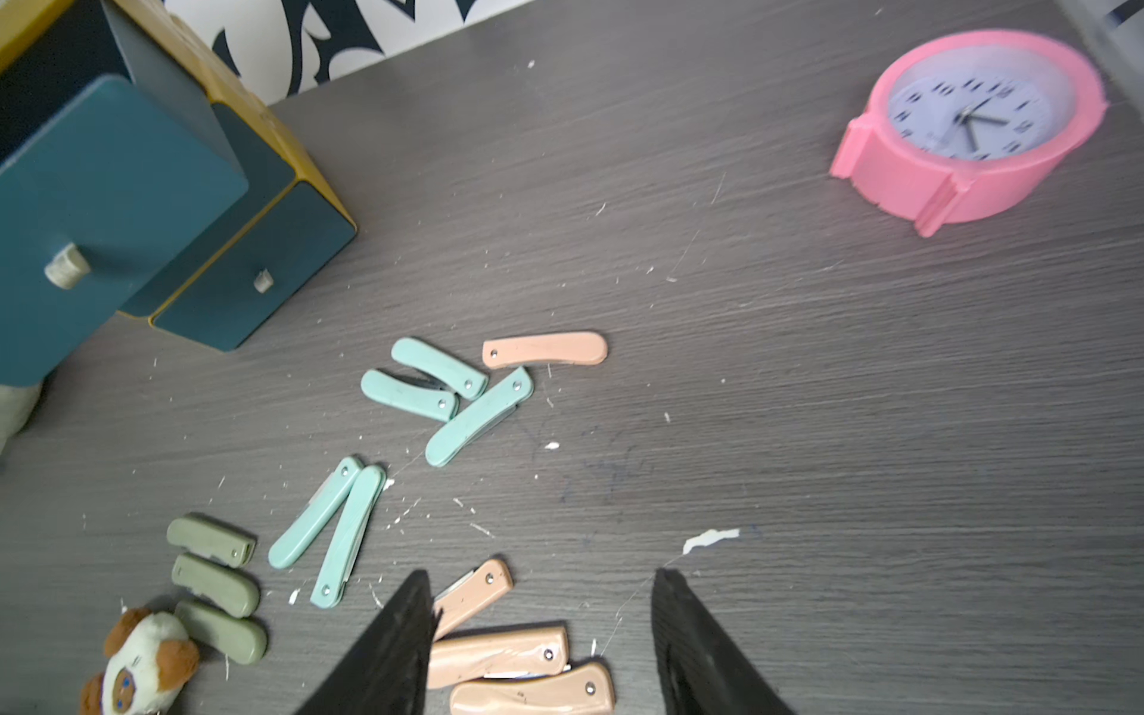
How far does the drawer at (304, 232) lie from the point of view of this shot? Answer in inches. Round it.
Close to 15 in.
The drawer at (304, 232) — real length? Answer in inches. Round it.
I'd say 7 in.
